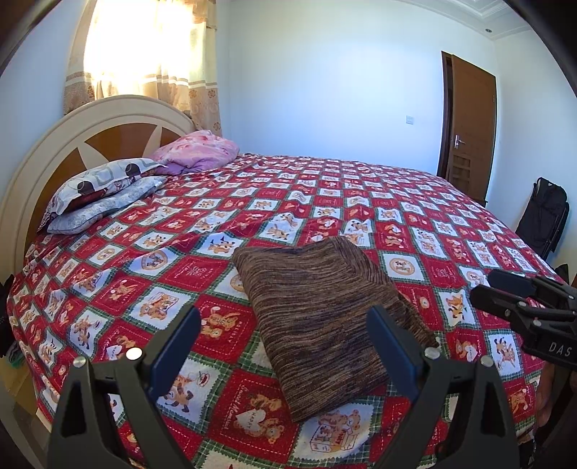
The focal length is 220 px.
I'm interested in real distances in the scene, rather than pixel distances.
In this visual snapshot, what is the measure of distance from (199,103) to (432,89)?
2.463 meters

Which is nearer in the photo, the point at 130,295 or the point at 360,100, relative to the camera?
the point at 130,295

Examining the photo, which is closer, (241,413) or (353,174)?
(241,413)

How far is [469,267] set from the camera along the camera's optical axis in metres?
0.356

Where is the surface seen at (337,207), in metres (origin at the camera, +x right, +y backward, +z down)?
(0.164, -0.640, -0.113)

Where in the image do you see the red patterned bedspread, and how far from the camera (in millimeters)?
[180,260], 383 millimeters

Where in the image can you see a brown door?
(469,126)

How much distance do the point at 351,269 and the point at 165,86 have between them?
1.681 m

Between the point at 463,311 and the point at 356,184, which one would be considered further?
the point at 356,184

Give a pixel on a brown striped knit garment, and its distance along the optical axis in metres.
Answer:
(325, 307), 0.254 metres

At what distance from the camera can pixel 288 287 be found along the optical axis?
0.272 meters

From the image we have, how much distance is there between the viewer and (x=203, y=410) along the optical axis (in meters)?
0.166

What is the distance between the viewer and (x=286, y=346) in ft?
0.661

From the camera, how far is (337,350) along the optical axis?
0.694 ft

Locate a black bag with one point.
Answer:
(545, 217)

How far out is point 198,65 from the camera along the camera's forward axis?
1.307 meters

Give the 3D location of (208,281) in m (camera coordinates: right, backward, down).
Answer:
(-0.115, -0.331, 0.057)

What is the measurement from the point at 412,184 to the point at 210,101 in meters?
1.801

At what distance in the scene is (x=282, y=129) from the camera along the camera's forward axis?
2.193 metres

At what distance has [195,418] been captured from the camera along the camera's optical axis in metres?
0.160

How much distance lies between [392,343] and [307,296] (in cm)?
19.1
